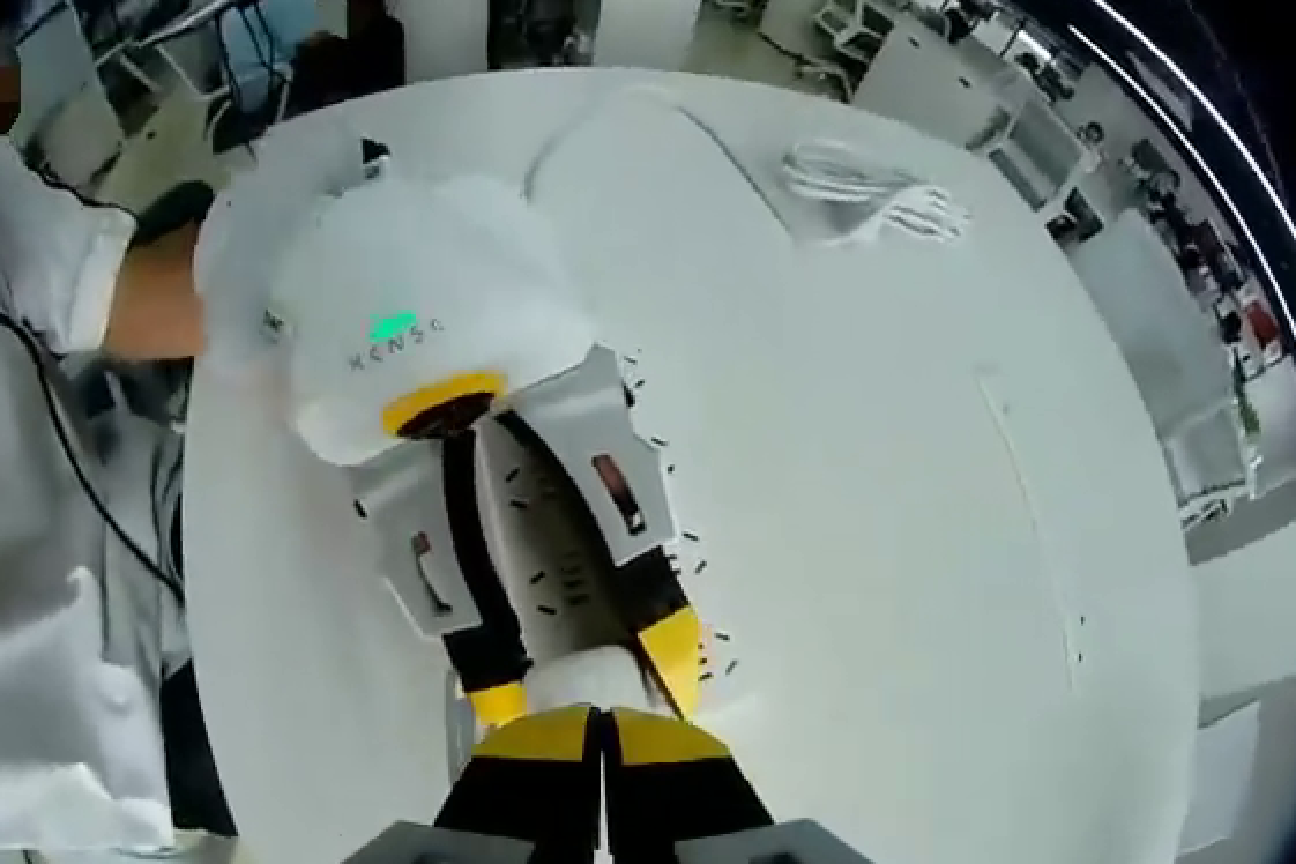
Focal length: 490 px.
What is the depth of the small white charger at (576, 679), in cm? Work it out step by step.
Actual size ~ 3.7 cm
Edges: (525, 679), (643, 679)
Size in pixels = 643 - 525 = 118 px
Depth = focal length * actual size / size in pixels = 490 * 3.7 / 118 = 15.4 cm
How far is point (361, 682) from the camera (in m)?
0.195
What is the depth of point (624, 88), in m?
0.373
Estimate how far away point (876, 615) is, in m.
0.238
